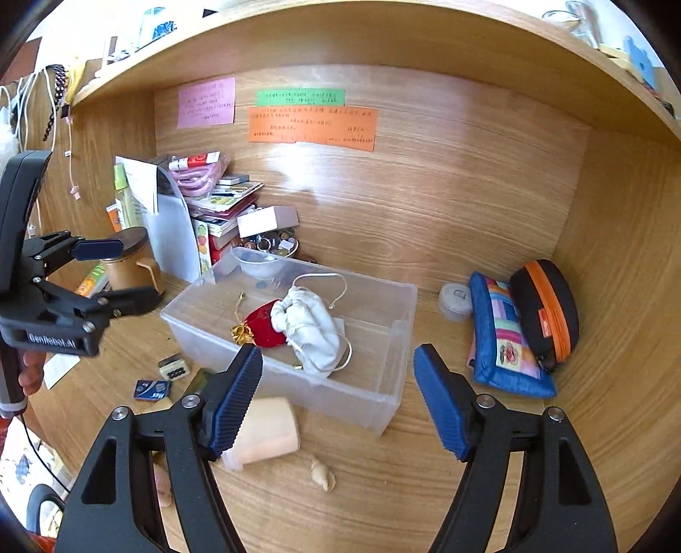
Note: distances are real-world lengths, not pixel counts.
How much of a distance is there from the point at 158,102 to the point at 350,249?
51.9cm

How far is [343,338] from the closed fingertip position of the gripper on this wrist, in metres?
0.168

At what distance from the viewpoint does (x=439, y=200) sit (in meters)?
0.347

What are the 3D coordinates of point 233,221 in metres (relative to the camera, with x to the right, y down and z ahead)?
(-0.160, -0.095, 0.383)

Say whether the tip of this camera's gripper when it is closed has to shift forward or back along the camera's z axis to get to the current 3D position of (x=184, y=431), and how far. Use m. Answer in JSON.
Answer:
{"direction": "back", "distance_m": 0.072}

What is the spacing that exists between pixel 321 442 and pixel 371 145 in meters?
0.372

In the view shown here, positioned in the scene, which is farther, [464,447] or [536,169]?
[536,169]

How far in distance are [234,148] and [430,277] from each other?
0.401 meters

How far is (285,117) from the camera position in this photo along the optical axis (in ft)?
1.113

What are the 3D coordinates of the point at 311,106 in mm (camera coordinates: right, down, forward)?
(-36, -256, 319)

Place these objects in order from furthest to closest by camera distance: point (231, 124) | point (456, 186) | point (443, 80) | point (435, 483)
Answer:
point (231, 124) → point (456, 186) → point (443, 80) → point (435, 483)

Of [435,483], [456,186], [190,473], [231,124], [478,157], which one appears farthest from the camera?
[231,124]

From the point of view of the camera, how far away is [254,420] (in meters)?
0.184

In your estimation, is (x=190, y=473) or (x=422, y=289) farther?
(x=422, y=289)

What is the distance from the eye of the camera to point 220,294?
0.353 m

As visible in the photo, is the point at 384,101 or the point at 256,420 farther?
the point at 384,101

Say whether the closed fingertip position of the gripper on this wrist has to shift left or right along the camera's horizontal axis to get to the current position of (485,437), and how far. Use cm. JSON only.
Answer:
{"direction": "right", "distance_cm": 4.1}

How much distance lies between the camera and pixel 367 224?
40.3 cm

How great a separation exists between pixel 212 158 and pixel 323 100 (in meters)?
0.198

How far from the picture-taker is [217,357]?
9.57 inches

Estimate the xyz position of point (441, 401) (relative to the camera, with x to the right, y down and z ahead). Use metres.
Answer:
(0.036, 0.041, 0.079)

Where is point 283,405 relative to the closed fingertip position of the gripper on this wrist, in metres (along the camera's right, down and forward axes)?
(-0.046, 0.067, 0.074)

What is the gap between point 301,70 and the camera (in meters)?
0.287

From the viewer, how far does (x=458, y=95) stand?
25.3 cm

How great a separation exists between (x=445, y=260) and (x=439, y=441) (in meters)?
0.271

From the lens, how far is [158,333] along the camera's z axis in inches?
12.03

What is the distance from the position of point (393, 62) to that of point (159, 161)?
0.448 meters
